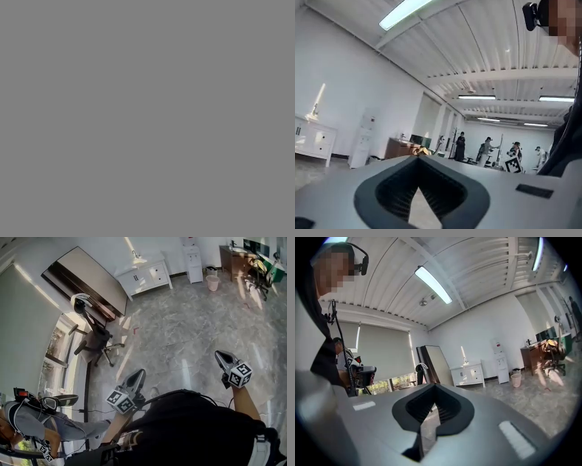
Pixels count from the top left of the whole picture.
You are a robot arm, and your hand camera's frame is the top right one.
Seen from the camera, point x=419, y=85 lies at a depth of 3.84 m.
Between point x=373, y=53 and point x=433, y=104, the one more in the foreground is point x=373, y=53.
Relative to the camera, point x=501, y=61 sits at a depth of 2.22 m.
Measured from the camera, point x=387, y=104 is 2.82 m away.
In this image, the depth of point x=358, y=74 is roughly 2.05 m.
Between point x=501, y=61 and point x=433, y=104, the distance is 3.19 m.
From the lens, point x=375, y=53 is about 2.28 m away.
